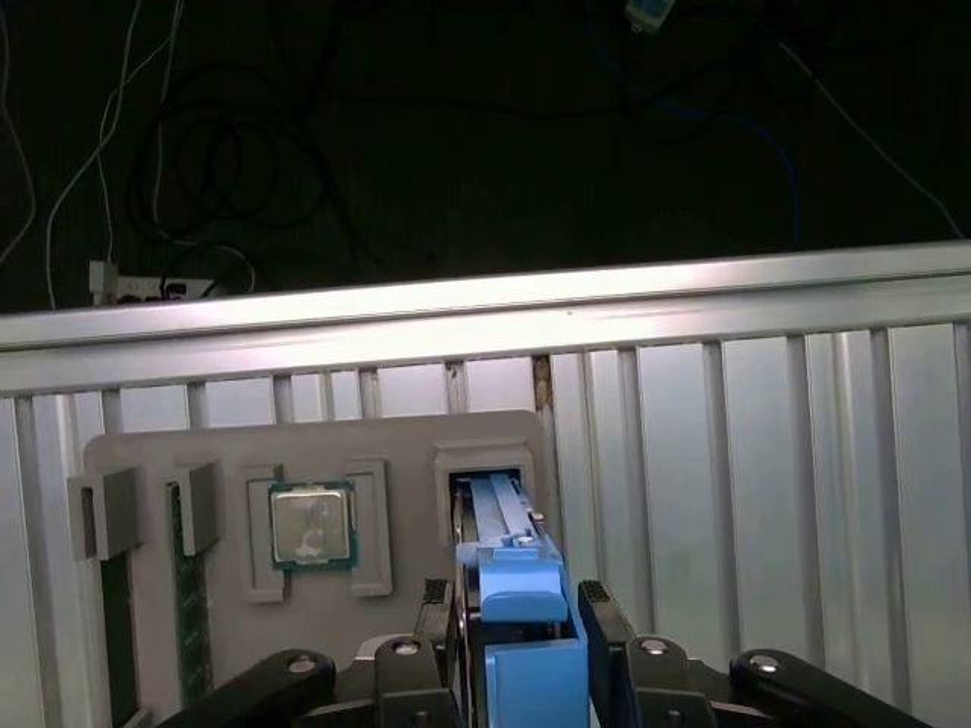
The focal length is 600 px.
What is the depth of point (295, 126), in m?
1.094
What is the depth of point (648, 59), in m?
1.094
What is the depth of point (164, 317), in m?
0.273
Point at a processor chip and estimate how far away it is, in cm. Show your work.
Position in the image: (311, 514)
Edge pixels: (311, 484), (314, 568)
Size in pixels = sqrt((314 - 311)^2 + (568 - 484)^2) = 84 px
Real size: about 3.6 cm
Depth = focal length * real size / size in pixels = 600 * 3.6 / 84 = 25.7 cm
